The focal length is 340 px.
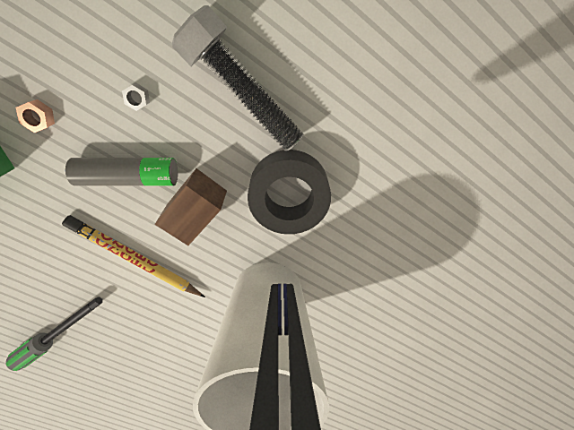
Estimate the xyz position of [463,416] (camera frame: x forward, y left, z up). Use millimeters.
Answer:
(384, -198, -227)

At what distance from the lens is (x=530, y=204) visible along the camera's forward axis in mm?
247

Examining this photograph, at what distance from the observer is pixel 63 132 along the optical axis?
21.8 cm

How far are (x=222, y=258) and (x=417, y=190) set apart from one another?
0.507 ft

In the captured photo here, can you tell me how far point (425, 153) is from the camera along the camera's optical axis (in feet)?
0.745

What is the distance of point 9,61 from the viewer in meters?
0.197

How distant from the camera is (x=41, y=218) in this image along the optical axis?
250 millimetres

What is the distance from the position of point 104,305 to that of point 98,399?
145mm

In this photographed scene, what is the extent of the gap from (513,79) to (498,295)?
0.589 ft

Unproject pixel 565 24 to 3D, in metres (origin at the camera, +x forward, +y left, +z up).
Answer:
(0.190, -0.155, 0.106)

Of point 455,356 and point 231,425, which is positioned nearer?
point 231,425

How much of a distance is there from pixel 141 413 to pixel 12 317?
170mm

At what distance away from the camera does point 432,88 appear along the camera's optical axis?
0.676 ft

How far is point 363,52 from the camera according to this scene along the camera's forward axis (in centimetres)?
19.6

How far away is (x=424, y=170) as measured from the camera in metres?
0.233

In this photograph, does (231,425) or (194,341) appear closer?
(231,425)

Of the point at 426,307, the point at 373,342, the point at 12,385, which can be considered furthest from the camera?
the point at 12,385
